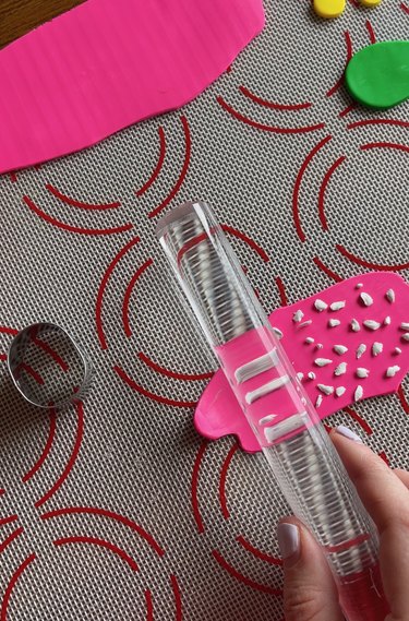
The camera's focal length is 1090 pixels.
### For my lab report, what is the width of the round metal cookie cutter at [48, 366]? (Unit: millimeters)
around 30 mm

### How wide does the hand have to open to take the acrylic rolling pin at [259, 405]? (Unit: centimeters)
around 2.3 cm

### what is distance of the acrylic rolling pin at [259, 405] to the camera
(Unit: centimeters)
around 40.9 cm

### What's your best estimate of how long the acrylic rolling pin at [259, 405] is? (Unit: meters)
around 0.172 m

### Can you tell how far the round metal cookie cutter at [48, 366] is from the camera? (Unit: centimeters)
around 43.8 cm

